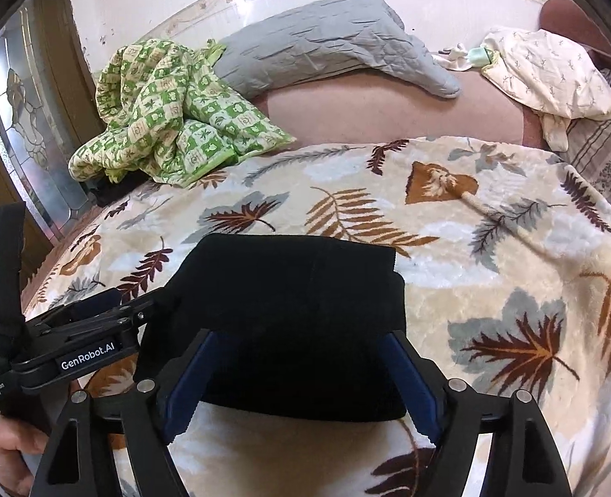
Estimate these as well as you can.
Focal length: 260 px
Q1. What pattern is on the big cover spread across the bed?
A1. It has a pattern of leaves in brown, rust and grey on a cream background.

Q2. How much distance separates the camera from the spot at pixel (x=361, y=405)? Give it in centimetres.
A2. about 14.1 cm

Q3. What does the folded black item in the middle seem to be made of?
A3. Fabric

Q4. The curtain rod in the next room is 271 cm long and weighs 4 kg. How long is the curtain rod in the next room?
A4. 271 cm

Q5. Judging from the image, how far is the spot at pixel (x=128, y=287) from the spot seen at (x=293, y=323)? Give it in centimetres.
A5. about 27.2 cm

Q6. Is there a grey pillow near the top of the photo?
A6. Yes, a grey pillow is near the top of the photo.

